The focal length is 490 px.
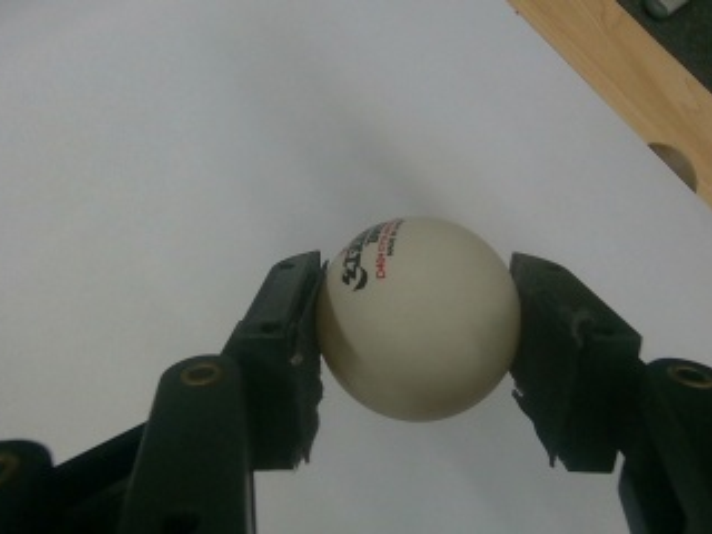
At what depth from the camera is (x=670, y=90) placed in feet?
1.17

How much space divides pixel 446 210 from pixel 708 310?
6.89 inches

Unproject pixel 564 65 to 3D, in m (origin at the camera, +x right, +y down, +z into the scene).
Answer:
(0.143, -0.138, 0.326)

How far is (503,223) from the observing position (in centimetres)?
29.0

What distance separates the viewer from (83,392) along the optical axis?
24.0cm

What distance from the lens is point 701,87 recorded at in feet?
1.18

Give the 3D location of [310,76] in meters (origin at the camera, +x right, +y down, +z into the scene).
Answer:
(-0.028, -0.118, 0.299)

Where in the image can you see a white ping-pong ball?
(419, 323)

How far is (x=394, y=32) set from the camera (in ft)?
1.03

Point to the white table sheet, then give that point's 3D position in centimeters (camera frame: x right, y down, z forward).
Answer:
[96, 167], at (-14.3, -5.5, 26.9)

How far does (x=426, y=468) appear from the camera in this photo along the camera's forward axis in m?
0.25

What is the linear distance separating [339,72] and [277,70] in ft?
0.13

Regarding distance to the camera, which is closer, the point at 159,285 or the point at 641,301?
the point at 159,285

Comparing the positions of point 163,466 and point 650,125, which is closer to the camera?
point 163,466

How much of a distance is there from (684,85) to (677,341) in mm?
204

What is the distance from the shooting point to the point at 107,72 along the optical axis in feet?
0.93

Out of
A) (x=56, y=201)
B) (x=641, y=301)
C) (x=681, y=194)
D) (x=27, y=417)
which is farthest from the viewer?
(x=681, y=194)

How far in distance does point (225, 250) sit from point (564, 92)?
0.24m

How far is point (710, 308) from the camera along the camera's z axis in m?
0.29
